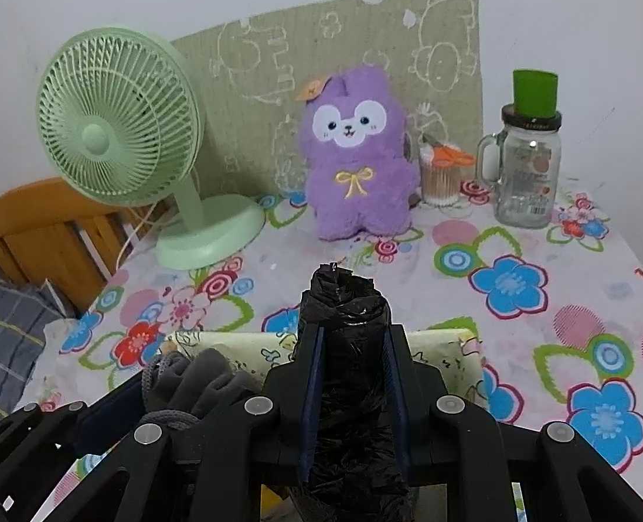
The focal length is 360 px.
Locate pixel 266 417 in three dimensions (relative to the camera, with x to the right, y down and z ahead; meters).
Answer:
(-0.013, 0.036, 0.077)

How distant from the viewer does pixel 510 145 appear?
344 millimetres

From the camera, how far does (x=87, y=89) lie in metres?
0.276

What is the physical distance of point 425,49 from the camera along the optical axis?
1.333 feet

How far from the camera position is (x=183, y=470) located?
0.223ft

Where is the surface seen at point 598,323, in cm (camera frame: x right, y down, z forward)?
(25.3, 6.1, 25.9)

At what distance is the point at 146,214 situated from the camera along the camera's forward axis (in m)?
0.601

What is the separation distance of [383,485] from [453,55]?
0.485 meters

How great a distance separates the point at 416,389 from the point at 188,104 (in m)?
0.334

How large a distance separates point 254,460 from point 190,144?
13.65 inches

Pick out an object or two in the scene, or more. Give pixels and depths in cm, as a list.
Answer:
- black plastic-wrapped roll [349,371]: 11.7 cm
- floral tablecloth [560,313]: 28.2 cm

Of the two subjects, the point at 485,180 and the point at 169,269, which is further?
the point at 169,269

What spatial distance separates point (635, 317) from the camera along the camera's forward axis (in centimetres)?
24.8

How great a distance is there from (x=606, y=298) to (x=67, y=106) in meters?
0.589

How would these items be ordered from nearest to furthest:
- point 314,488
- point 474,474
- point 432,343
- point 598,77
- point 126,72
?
point 474,474, point 314,488, point 432,343, point 126,72, point 598,77

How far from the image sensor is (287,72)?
18.10 inches

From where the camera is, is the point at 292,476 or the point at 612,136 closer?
the point at 292,476

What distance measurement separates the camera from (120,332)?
1.260 feet
